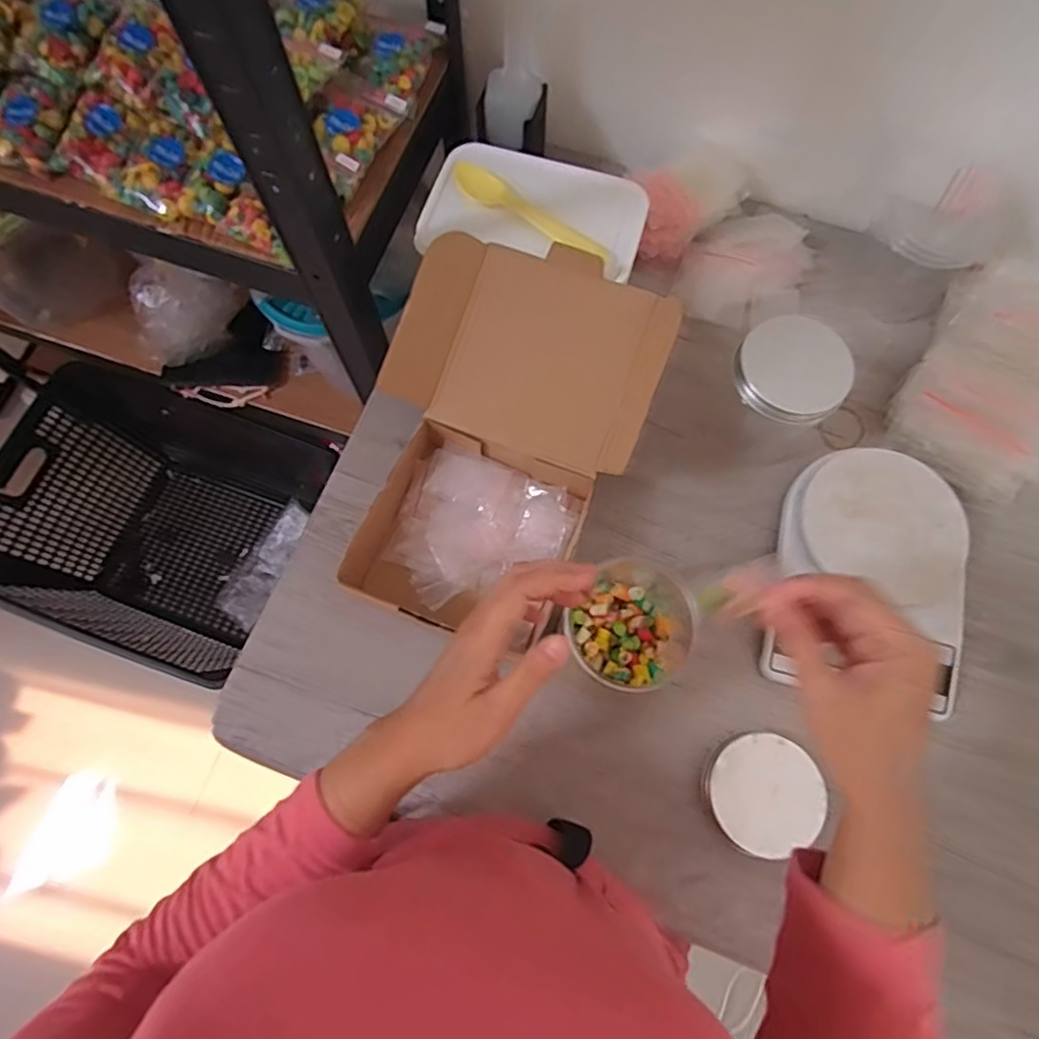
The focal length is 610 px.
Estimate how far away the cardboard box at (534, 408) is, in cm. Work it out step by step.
Endpoints: (565, 247), (423, 622)
Actual span ≈ 33.4 cm
Apparent span = √((565 - 423)² + (622 - 247)²) = 401 px
Distance from the camera = focal length · actual span / apparent span = 610 · 33.4 / 401 = 50.8 cm
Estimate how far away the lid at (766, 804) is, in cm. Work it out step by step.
Endpoints: (765, 731), (765, 860)
Actual span ≈ 9.9 cm
Apparent span = 860 - 731 = 129 px
Distance from the camera = focal length · actual span / apparent span = 610 · 9.9 / 129 = 46.8 cm
